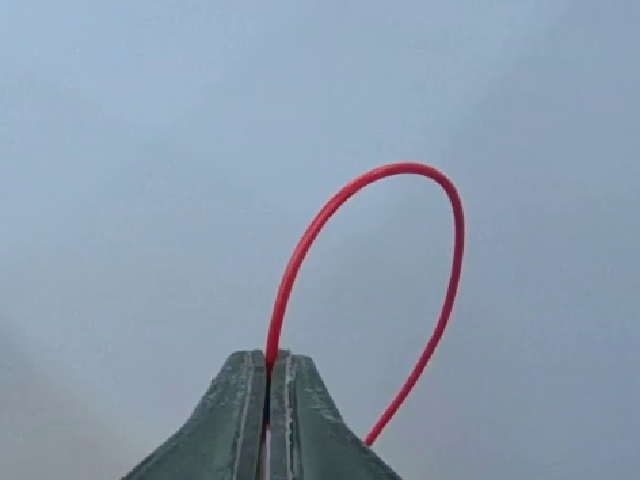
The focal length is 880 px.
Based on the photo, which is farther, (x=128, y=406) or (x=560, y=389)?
(x=128, y=406)

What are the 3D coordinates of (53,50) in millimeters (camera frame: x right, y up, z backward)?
(-221, 156, -715)

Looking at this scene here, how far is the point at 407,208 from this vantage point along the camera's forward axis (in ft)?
2.374

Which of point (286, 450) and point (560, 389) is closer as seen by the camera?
point (286, 450)

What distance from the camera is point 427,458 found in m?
0.831

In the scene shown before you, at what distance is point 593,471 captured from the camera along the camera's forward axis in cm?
80.5

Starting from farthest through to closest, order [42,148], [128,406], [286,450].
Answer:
[128,406], [42,148], [286,450]

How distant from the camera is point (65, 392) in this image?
0.874m

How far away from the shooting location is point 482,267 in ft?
2.415

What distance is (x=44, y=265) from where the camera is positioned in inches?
31.91

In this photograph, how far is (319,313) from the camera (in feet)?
2.564

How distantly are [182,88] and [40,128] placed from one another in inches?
5.46

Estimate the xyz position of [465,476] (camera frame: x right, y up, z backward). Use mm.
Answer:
(137, -226, -834)

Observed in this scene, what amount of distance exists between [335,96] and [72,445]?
0.479 metres

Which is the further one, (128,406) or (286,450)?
(128,406)

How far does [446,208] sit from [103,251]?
31.2 cm

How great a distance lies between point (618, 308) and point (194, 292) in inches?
14.36

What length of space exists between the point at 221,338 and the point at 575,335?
0.313m

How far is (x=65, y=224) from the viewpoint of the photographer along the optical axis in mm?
787

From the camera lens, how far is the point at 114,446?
0.895 metres

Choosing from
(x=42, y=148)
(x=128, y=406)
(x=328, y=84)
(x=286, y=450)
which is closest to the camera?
(x=286, y=450)

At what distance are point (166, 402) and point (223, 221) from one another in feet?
0.701

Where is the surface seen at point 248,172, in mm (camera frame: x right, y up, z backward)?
(-61, 56, -734)
